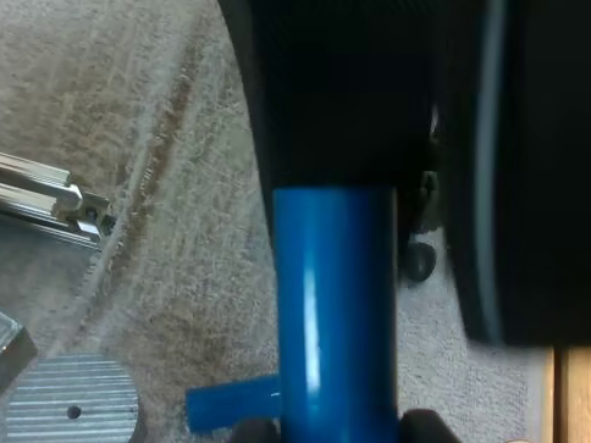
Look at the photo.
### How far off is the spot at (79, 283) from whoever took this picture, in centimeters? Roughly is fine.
around 33cm

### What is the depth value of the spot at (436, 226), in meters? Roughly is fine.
around 0.35m

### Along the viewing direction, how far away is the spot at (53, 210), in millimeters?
around 320mm

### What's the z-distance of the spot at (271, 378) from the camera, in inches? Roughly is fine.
around 12in

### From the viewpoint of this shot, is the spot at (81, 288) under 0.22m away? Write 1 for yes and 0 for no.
0

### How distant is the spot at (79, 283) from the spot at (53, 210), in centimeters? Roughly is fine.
around 3cm

